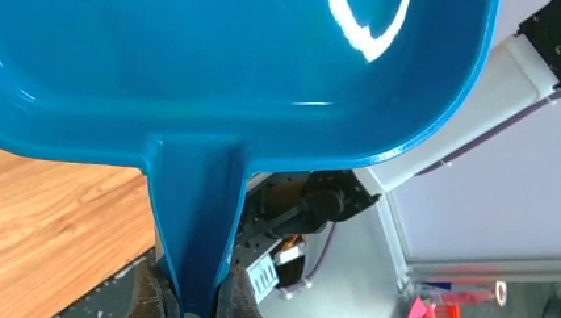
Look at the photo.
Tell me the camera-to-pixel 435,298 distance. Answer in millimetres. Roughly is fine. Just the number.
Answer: 971
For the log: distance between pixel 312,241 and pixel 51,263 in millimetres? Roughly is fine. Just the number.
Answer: 388
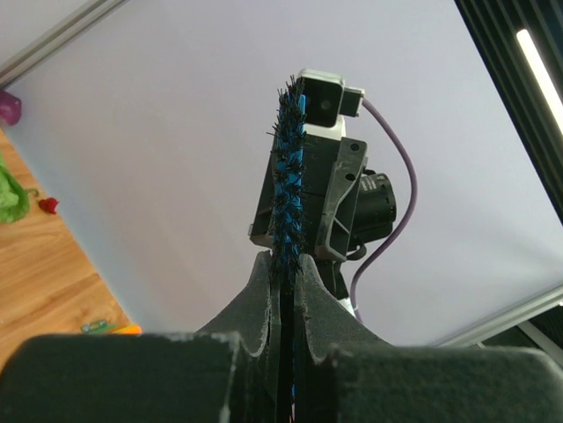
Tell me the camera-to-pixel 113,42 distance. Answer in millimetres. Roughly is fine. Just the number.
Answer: 821
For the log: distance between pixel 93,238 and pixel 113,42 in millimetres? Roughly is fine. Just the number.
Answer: 441
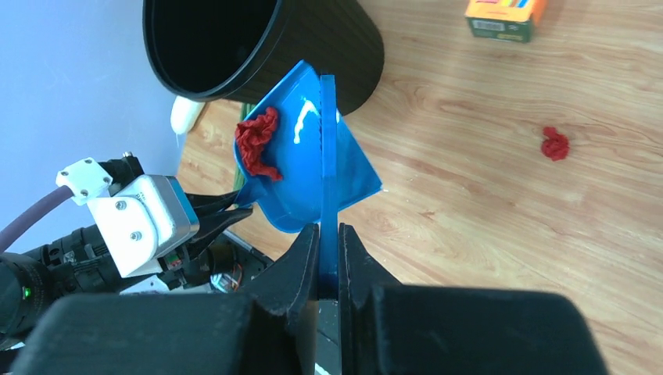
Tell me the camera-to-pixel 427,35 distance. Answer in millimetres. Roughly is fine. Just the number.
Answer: 498
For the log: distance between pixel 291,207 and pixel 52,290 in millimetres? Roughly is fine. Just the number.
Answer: 188
